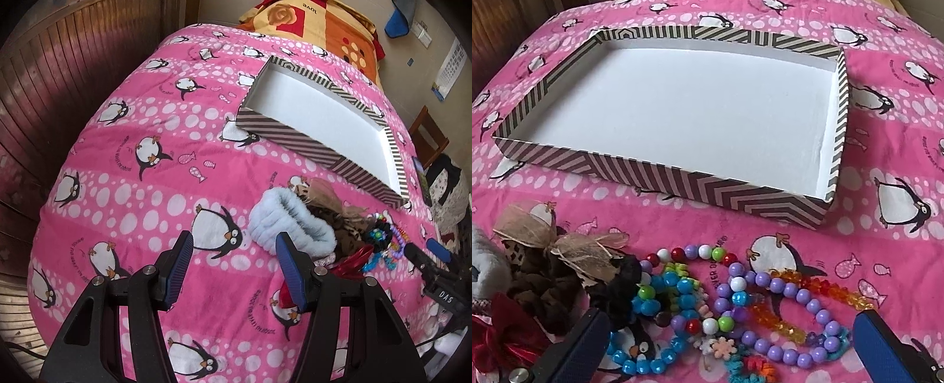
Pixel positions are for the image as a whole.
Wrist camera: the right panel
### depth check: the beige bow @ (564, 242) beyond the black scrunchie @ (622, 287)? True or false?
True.

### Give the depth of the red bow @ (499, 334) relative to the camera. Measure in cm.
13.2 centimetres.

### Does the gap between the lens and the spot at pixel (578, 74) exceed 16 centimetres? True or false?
True.

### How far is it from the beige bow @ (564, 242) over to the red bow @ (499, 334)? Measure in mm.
76 millimetres.

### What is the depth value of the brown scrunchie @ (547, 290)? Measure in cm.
16.0 centimetres.

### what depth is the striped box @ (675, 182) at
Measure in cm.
20.4 centimetres.

